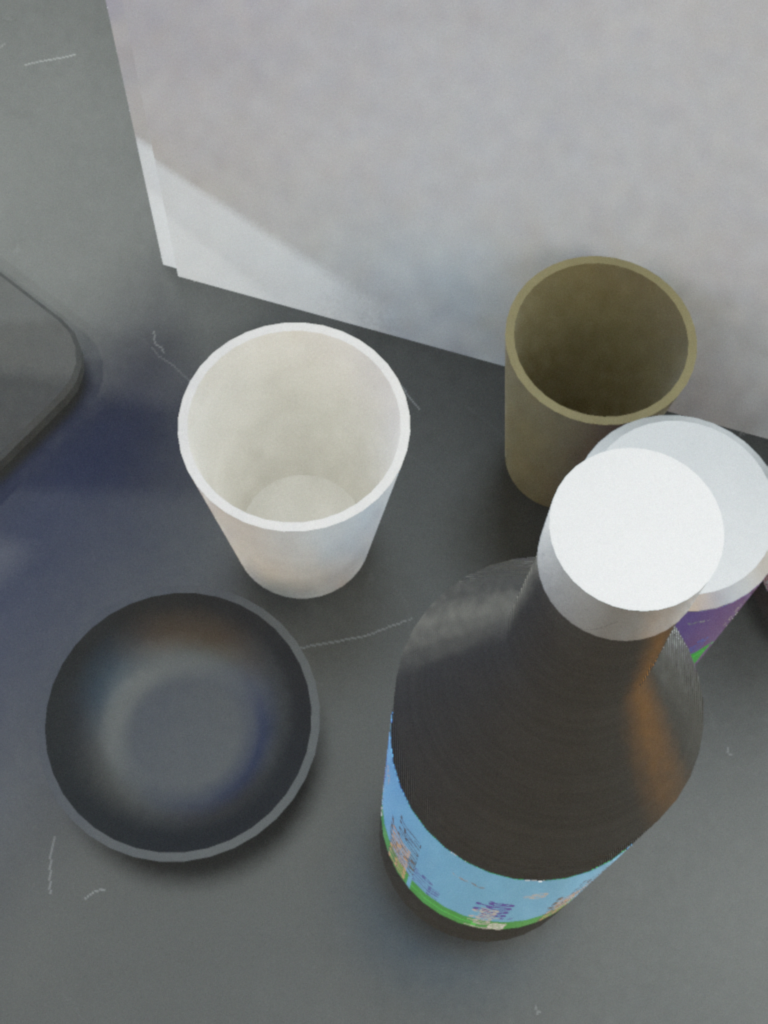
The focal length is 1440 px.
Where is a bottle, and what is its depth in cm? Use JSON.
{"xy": [550, 703], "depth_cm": 29.9}
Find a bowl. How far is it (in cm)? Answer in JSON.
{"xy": [178, 723], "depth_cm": 53.3}
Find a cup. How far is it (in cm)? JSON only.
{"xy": [295, 451], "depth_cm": 55.7}
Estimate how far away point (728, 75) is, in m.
0.410
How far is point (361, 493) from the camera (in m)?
0.557
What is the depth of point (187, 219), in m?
0.568
